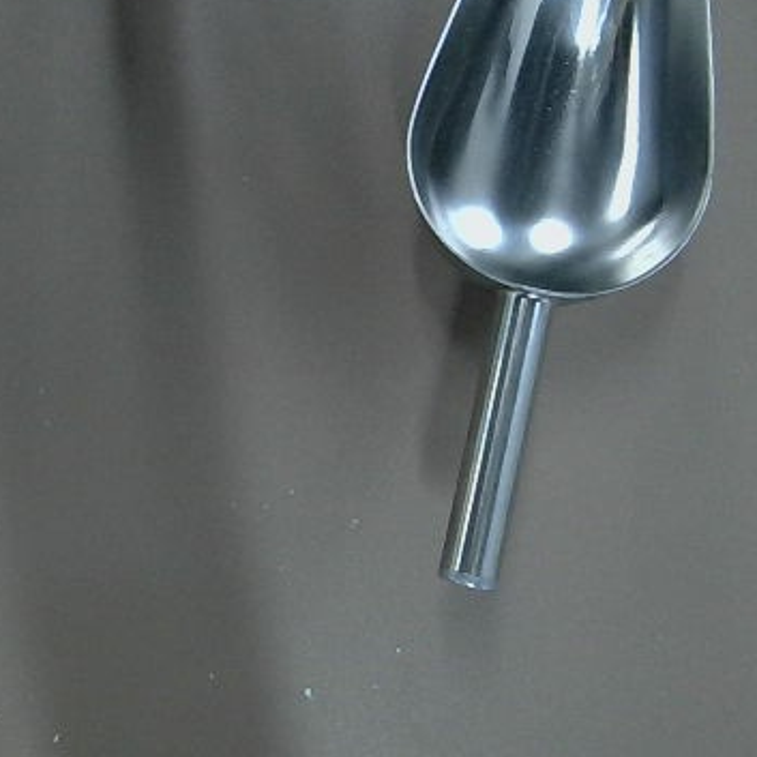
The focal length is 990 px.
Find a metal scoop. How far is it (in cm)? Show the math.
Position in the image: (562, 116)
Edge pixels: (442, 242), (687, 242)
Size in pixels = 687 - 442 = 245 px
Real size ≈ 7.6 cm
Depth = focal length × real size / size in pixels = 990 × 7.6 / 245 = 30.7 cm
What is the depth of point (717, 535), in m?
0.352
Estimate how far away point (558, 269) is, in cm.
32.0
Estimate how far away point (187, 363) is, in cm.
36.8
